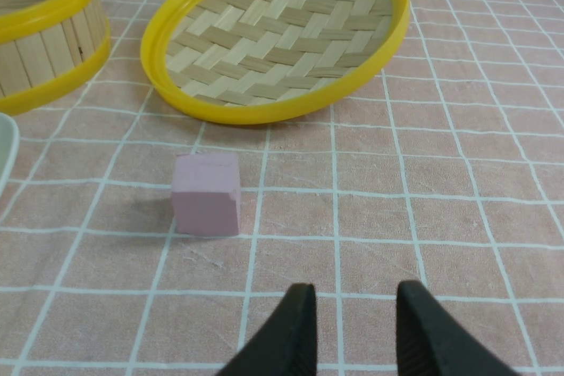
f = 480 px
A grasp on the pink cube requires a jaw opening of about 1.4 inches.
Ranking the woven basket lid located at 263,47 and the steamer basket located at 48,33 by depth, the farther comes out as the woven basket lid.
